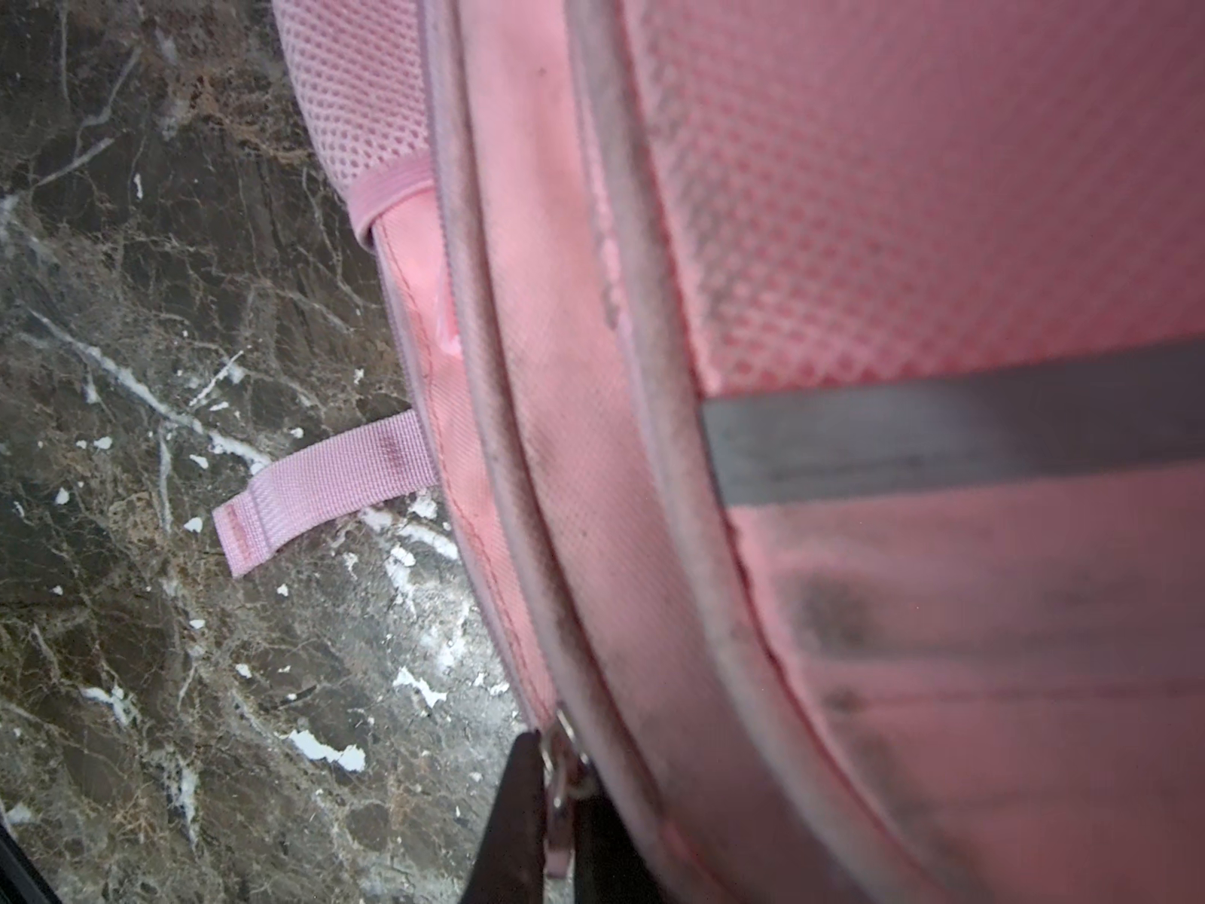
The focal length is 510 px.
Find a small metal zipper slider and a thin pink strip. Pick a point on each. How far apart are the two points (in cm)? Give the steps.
Small metal zipper slider: pixel (571, 783), depth ≈ 7.9 cm
Thin pink strip: pixel (366, 465), depth ≈ 17.3 cm
Offset across the image ≈ 8.1 cm
Depth offset = 17.3 - 7.9 = 9.4 cm
Distance = √(offset across the image² + depth offset²) = √(8.1² + 9.4²) = 12.4 cm
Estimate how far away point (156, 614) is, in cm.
20.0
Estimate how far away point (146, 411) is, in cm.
20.0
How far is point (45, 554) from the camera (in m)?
0.215
